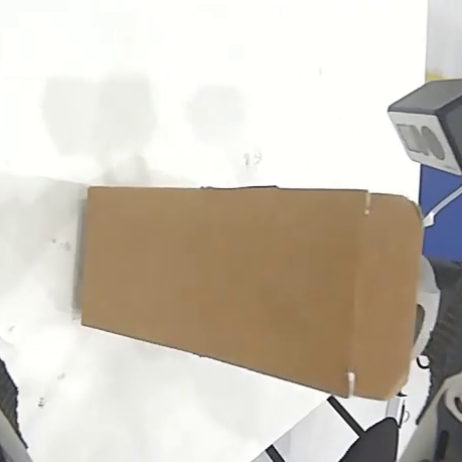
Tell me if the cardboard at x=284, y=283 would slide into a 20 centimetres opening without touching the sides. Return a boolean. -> true
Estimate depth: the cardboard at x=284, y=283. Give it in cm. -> About 19.5 centimetres from the camera.
